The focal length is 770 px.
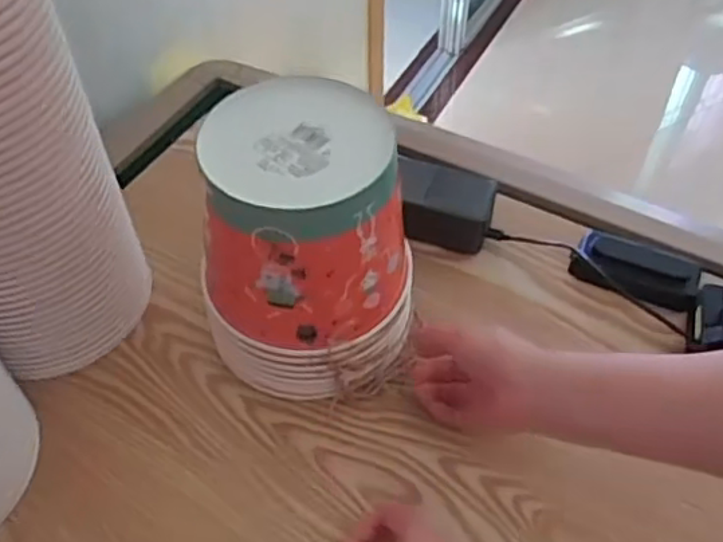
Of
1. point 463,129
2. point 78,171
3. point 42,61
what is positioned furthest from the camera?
point 463,129

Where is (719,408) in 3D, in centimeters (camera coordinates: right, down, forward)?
(20.3, 7.8, 43.5)

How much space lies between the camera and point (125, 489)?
1.797ft

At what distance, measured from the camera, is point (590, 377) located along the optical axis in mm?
486

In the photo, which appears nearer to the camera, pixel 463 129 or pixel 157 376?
pixel 157 376

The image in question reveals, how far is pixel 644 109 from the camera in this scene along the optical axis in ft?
7.855

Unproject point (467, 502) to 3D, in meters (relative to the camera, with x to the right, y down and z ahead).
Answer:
(0.076, 0.165, 0.551)

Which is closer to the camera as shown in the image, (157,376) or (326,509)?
(326,509)

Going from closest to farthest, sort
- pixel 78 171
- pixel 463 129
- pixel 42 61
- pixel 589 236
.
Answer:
pixel 42 61
pixel 78 171
pixel 589 236
pixel 463 129

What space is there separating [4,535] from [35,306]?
0.167 m

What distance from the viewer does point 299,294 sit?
1.679 ft

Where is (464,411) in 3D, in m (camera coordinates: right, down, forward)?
(0.079, 0.107, 0.587)

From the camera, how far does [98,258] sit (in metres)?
0.622

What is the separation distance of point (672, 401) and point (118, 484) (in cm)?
37.6

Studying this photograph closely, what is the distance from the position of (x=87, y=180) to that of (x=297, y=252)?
20.9 cm

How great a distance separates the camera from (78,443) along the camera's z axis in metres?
0.570

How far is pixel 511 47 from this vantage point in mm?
2171

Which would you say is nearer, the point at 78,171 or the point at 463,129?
the point at 78,171

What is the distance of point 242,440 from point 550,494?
22.9cm

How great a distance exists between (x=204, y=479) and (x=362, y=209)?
0.232 m

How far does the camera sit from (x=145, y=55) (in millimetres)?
2102

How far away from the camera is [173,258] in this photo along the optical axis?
2.294 feet

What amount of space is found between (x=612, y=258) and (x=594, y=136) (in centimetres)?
177.9
